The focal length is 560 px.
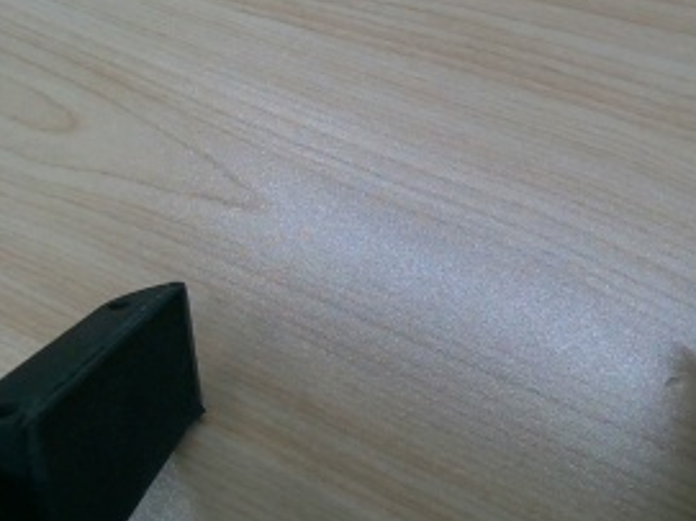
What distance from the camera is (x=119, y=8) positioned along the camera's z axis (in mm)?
150

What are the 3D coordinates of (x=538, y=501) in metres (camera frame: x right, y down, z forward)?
(0.031, 0.040, 0.088)

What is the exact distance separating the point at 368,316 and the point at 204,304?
3.2 centimetres

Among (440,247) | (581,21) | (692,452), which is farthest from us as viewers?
(581,21)

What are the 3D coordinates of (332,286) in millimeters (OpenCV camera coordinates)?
(-3, 5, 109)

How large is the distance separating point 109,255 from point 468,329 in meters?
0.073

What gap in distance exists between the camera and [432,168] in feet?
0.390

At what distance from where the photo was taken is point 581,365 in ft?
0.317

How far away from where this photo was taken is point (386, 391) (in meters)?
0.099

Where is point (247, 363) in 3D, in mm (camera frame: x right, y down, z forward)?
(-18, 19, 104)

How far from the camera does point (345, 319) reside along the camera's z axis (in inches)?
4.17

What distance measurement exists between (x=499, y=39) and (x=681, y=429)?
9.6 centimetres

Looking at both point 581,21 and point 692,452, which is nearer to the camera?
point 692,452

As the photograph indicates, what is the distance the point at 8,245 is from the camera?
0.121 m

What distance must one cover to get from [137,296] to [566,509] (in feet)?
0.243

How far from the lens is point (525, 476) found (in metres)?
0.090

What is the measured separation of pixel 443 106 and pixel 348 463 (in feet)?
0.261

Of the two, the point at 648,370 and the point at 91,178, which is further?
the point at 91,178

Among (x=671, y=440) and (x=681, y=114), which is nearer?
(x=671, y=440)

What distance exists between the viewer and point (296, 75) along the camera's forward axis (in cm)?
13.4

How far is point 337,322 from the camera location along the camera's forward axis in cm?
10.6

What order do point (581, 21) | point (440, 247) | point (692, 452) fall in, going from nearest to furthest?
1. point (692, 452)
2. point (440, 247)
3. point (581, 21)

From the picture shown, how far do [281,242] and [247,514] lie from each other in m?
0.050
